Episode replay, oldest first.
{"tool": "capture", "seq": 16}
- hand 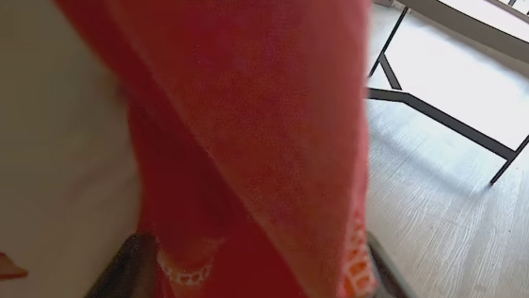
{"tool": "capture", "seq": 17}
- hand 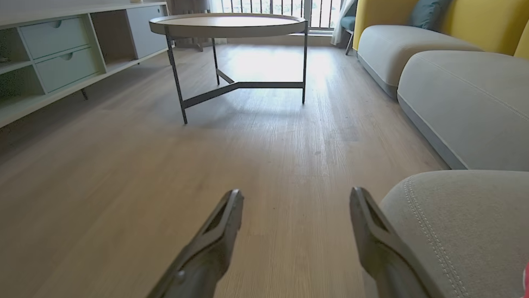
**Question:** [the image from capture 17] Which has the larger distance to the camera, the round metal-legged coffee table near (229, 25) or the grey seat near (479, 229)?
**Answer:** The round metal-legged coffee table, it's more distant.

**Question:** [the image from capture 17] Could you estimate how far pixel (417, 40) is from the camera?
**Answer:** Around 147 centimeters.

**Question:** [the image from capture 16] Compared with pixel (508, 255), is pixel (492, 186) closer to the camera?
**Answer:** no

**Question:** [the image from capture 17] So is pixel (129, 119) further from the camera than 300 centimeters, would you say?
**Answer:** no

